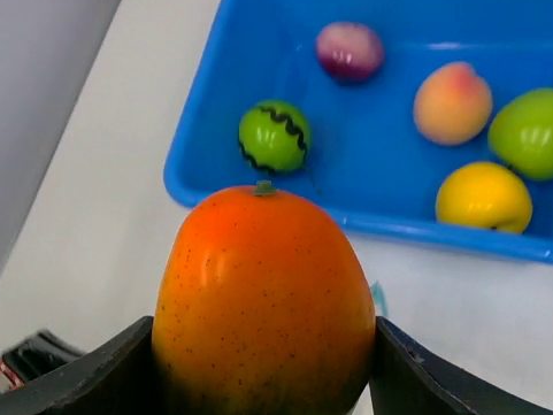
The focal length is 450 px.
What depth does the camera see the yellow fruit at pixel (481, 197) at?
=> Somewhere near 15 inches.
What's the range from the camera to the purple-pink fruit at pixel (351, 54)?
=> Roughly 19 inches from the viewpoint.
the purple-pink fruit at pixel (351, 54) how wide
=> My estimate is 3 inches.
